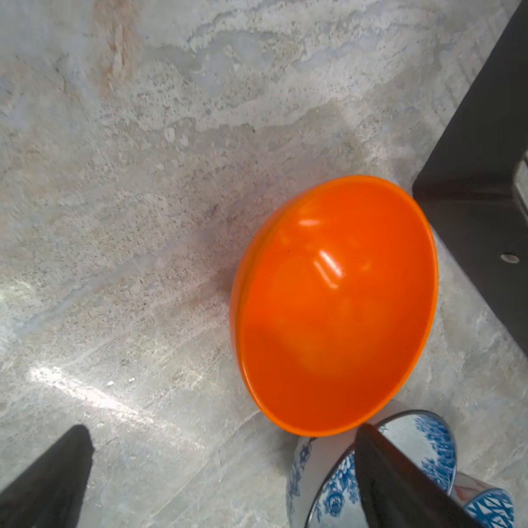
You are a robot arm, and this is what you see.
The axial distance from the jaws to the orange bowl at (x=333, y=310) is 0.08 m.
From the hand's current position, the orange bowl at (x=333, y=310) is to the right.
